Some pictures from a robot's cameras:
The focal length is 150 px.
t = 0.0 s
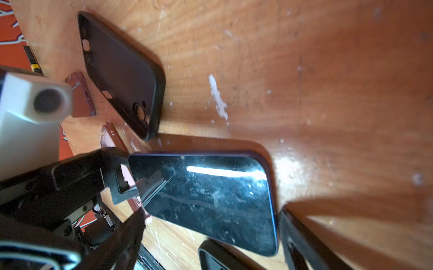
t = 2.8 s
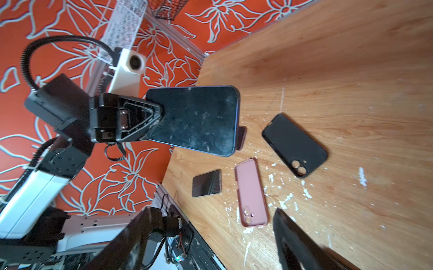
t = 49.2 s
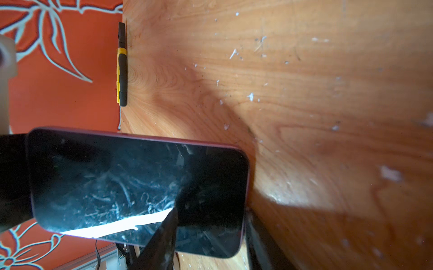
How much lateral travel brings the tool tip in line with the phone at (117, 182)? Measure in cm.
left: 6.3 centimetres
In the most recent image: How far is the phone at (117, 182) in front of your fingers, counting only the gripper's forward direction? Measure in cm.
1.6 centimetres
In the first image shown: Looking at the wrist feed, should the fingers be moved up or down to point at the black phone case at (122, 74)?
up
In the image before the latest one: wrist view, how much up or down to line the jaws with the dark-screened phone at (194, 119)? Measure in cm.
up: 1.7 centimetres
